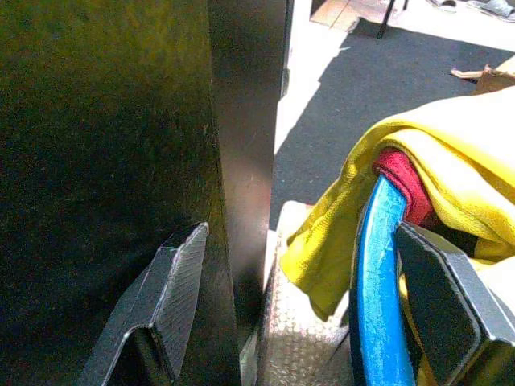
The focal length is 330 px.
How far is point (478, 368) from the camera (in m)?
0.069
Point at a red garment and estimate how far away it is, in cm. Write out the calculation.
Position in the image: (402, 173)
Endpoints: (383, 151), (426, 218)
Size in pixels = √((426 - 383)² + (218 - 151)²) = 80 px
Real size ≈ 3.1 cm
Depth = focal length × real size / size in pixels = 330 × 3.1 / 80 = 12.8 cm
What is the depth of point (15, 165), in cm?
6.1
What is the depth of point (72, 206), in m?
0.074
